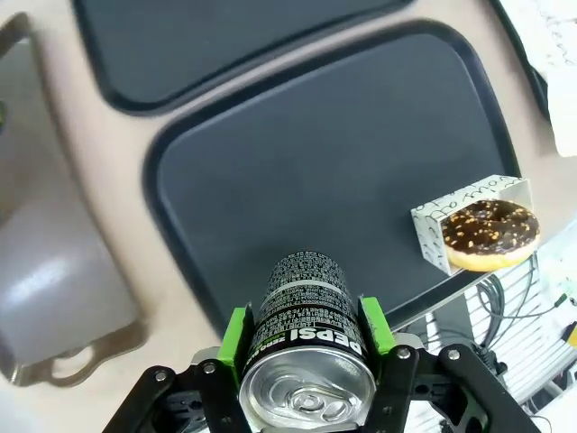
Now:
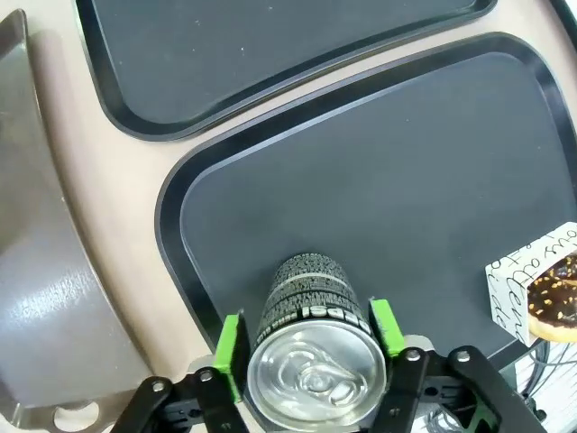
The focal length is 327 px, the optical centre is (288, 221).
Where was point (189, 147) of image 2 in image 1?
[165, 121]
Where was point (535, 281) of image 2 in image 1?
[452, 219]
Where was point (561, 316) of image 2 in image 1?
[471, 244]
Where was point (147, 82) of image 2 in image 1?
[131, 70]
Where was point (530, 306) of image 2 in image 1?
[446, 238]
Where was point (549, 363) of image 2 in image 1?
[506, 316]
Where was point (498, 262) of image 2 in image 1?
[422, 206]
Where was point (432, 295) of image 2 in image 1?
[364, 233]
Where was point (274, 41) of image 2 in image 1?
[230, 35]
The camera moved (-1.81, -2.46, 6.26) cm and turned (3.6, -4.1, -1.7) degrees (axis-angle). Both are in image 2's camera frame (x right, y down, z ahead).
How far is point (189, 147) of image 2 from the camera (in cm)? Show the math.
Same point in image 1: (165, 121)
Lens distortion: too large to triangulate
Depth ≈ 21.7 cm
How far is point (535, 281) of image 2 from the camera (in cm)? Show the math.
Same point in image 1: (452, 219)
Lens distortion: too large to triangulate
Depth ≈ 17.8 cm
